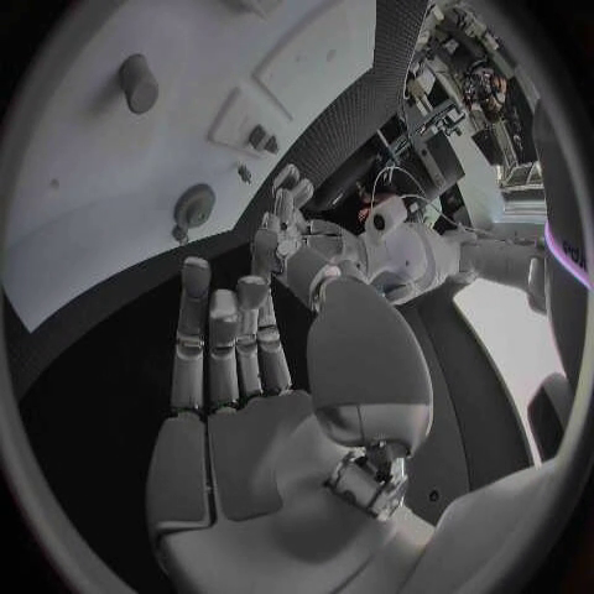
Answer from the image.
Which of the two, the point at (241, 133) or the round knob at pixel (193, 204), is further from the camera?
the round knob at pixel (193, 204)
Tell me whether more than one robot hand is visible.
Yes, more than one robot hand is visible.
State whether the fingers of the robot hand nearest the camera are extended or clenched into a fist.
The fingers are extended, with the hand held open.
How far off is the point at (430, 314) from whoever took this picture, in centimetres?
185.6 cm
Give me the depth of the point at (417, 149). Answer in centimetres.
72.8 cm
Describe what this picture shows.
A fisheye view shows an open grey robot hand in the foreground, another robot hand and arm beyond it, a white panel with grey knob-like parts on the left, and a cluttered room in the background.
